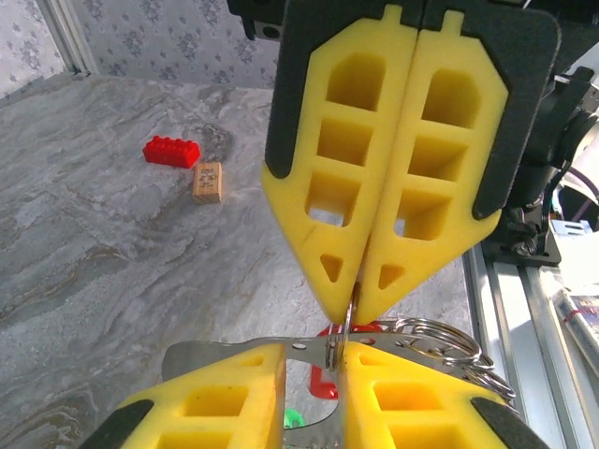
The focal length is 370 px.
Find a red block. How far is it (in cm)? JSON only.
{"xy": [163, 150], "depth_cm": 46.2}
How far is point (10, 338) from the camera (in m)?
0.299
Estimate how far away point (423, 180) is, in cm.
7.5
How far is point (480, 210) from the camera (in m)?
0.075
